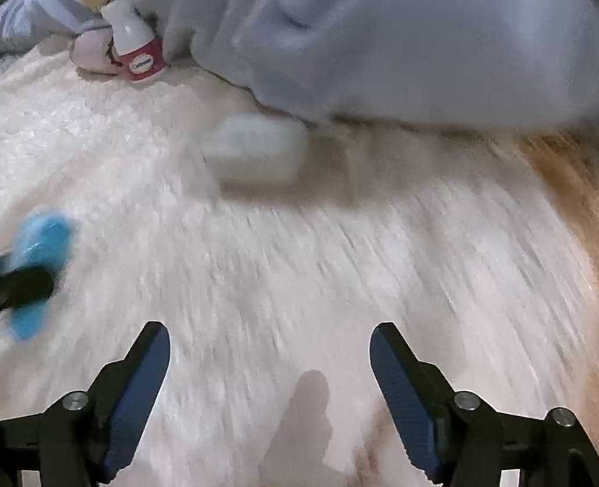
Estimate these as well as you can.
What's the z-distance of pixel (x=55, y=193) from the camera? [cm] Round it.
26 cm or so.
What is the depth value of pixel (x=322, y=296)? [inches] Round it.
It's roughly 7 in from the lens.
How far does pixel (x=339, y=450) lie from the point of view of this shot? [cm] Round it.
Maybe 13 cm.
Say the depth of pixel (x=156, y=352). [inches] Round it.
Roughly 4 in from the viewpoint.
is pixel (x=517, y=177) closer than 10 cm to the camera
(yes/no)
no
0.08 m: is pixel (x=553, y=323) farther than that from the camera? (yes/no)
yes
